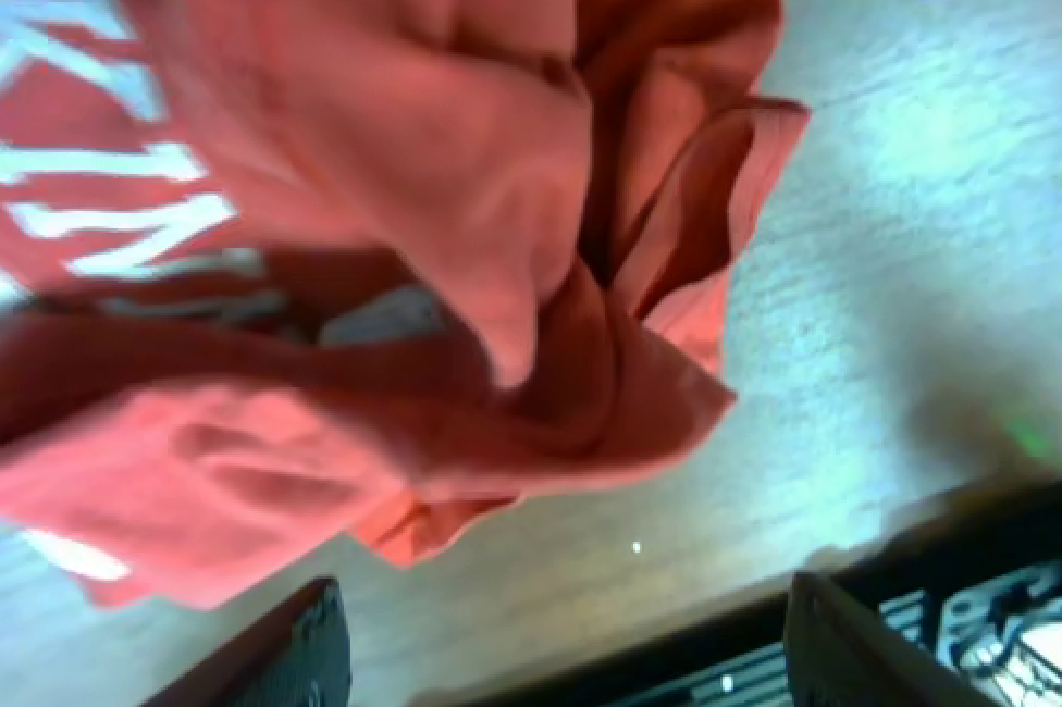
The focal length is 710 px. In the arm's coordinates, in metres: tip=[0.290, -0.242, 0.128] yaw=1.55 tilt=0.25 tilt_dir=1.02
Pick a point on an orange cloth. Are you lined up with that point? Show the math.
Orange cloth: at (412, 172)
Spot straight below the gripper: (505, 366)
Error right in the picture ≈ -0.014 m
Error up in the picture ≈ 0.040 m
Picture right, in the arm's axes = (cos(yaw), sin(yaw)) = (cos(1.55), sin(1.55)) = (0.021, 1.000)
Picture up, in the arm's axes = (-sin(yaw), cos(yaw)) = (-1.000, 0.021)
Move = error right × picture right + error up × picture up = -0.014 × (0.021, 1.000) + 0.040 × (-1.000, 0.021) = (-0.040, -0.013) m
Goal = tip + move = (0.290, -0.242) + (-0.040, -0.013) = (0.250, -0.255) m
Distance to move = √((-0.040)² + (-0.013)²) = 0.042 m
Lined up (within 0.02 m)? 0.042 ≥ 0.02, so no
